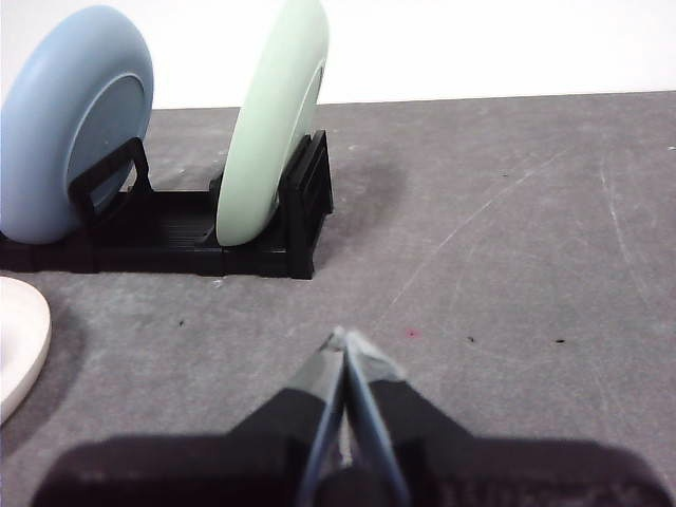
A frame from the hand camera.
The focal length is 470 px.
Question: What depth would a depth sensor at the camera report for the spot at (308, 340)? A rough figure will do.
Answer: about 314 millimeters

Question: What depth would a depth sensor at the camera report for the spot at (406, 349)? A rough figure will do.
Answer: about 301 millimeters

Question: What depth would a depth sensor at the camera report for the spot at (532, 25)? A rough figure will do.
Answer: about 675 millimeters

